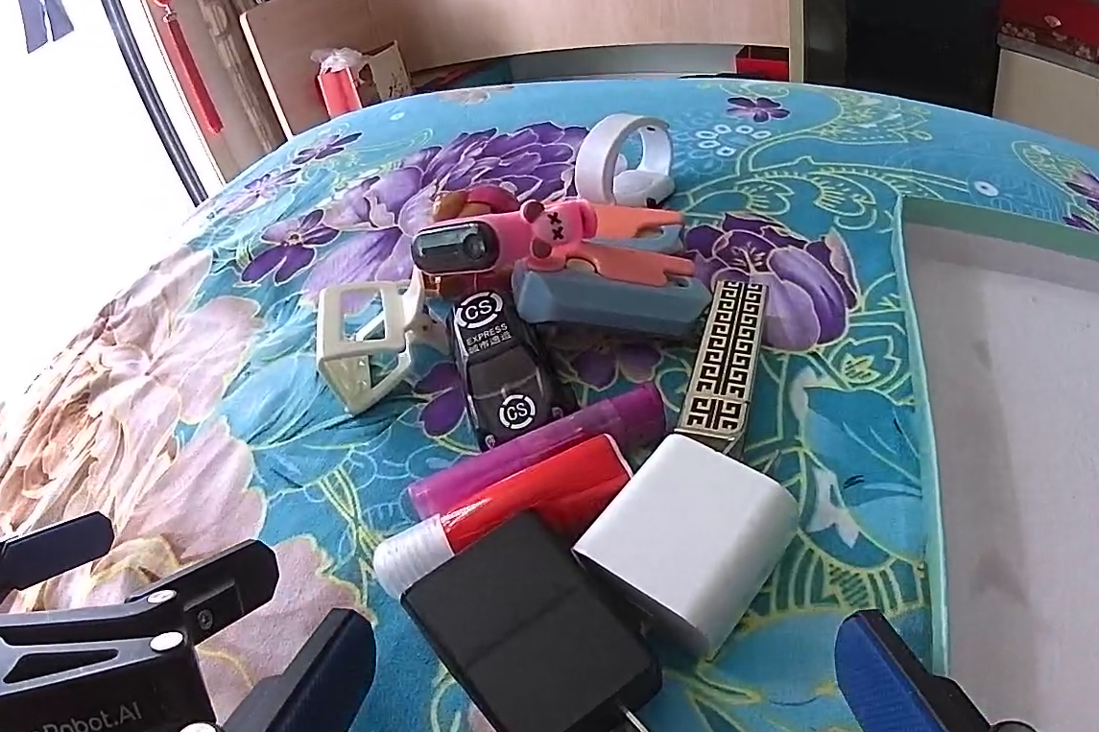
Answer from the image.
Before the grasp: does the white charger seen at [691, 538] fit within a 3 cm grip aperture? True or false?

false

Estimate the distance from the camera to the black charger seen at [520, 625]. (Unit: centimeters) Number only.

12.6

